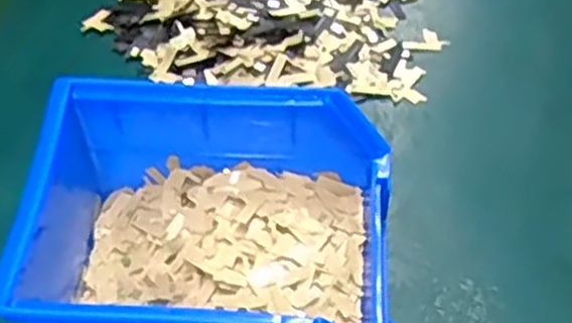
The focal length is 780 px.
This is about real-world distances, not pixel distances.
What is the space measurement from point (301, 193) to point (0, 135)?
164 millimetres

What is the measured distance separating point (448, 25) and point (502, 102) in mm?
58

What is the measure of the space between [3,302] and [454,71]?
0.273m

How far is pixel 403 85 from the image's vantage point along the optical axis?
0.417m

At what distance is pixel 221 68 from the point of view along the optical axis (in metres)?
0.419

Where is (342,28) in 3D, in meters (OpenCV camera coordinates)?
(0.032, -0.074, 0.438)

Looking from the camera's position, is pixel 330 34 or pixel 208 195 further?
pixel 330 34

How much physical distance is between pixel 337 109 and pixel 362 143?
23 mm

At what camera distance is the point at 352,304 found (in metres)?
0.318

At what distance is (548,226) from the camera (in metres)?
0.366

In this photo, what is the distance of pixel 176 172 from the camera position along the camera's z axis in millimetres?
348

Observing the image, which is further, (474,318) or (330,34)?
(330,34)

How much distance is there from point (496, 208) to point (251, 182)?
12.1cm

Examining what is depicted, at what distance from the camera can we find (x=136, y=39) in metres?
0.438

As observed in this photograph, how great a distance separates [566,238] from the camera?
0.360m

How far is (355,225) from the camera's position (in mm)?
339

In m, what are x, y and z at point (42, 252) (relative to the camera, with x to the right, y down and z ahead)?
(-0.101, 0.038, 0.326)

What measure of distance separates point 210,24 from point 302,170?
0.130 metres

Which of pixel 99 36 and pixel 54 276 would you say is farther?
pixel 99 36

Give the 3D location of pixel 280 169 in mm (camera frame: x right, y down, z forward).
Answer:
(-2, 3, 346)

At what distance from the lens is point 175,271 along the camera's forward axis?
0.325m
